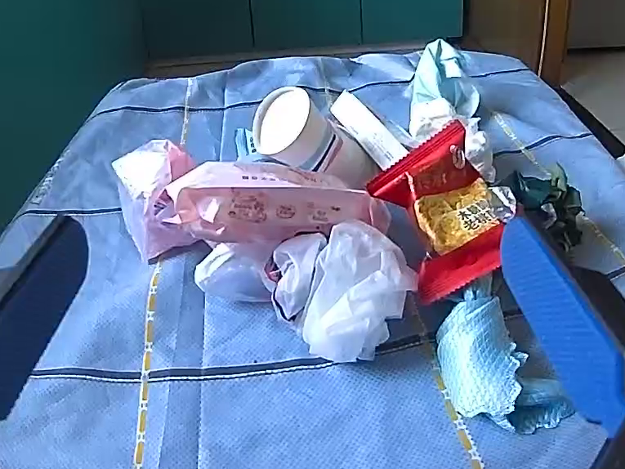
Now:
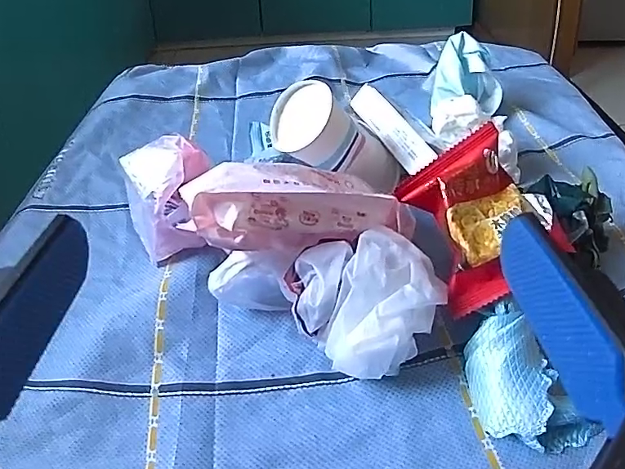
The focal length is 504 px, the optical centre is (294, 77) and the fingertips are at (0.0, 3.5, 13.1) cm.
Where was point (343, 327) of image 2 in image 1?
[317, 311]
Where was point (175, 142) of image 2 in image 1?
[163, 145]
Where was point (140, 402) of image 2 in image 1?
[131, 388]
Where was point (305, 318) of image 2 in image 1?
[282, 304]
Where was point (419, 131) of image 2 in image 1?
[396, 133]
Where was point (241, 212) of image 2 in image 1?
[222, 205]
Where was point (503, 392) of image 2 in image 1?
[472, 373]
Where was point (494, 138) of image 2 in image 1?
[461, 136]
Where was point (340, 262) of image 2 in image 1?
[314, 252]
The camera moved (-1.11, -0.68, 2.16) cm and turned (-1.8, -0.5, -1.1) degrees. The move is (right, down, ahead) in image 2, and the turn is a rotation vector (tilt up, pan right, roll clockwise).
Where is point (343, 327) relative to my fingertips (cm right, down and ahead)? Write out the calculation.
Match in image 1: (317, 311)
Lens distortion: too large to triangulate
Depth by eye ≈ 20.9 cm
Right of the camera ≈ 2.3 cm
Down from the camera ≈ 11.4 cm
Offset = (right, down, depth) - fingertips = (2.3, 11.4, 20.9) - (0.0, 3.5, 13.1) = (2.3, 7.9, 7.8) cm
Would closing now pinch that exact spot? no
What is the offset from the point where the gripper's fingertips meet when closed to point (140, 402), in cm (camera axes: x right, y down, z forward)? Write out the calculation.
Match in image 1: (131, 388)
Lens distortion: too large to triangulate
Depth by eye ≈ 21.0 cm
Right of the camera ≈ -7.8 cm
Down from the camera ≈ 16.6 cm
Offset = (right, down, depth) - fingertips = (-7.8, 16.6, 21.0) - (0.0, 3.5, 13.1) = (-7.8, 13.1, 7.9) cm
Would closing now pinch that exact spot? no
